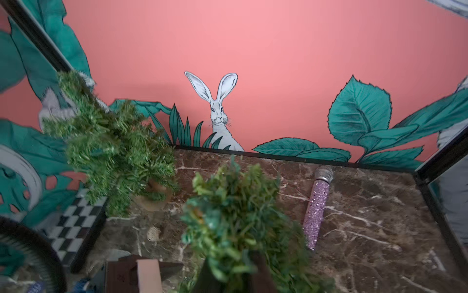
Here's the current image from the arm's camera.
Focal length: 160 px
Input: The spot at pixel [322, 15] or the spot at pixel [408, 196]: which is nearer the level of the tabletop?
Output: spot at pixel [408, 196]
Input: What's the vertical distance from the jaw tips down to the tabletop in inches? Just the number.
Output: 14.9
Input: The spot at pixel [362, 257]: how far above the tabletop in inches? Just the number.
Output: 0.0
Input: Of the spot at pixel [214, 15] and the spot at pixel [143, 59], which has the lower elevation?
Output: spot at pixel [143, 59]
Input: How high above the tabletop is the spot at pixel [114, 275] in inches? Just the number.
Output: 13.5
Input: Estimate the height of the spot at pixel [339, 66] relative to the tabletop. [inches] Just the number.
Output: 11.2
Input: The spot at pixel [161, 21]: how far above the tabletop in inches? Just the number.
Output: 16.0
